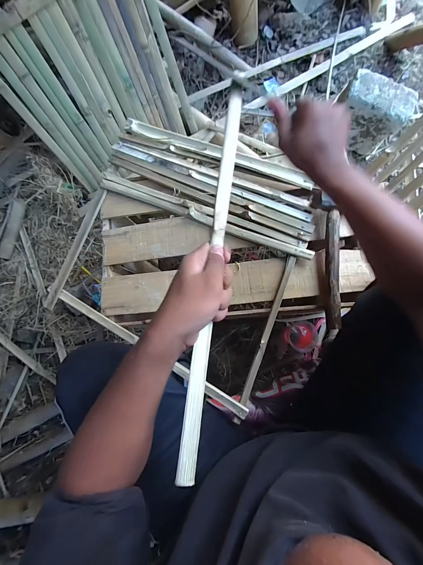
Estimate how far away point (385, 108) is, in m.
0.71
